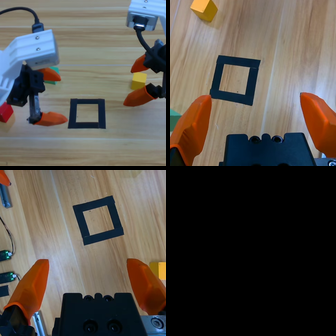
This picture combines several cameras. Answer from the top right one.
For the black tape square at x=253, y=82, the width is 10.0 centimeters.
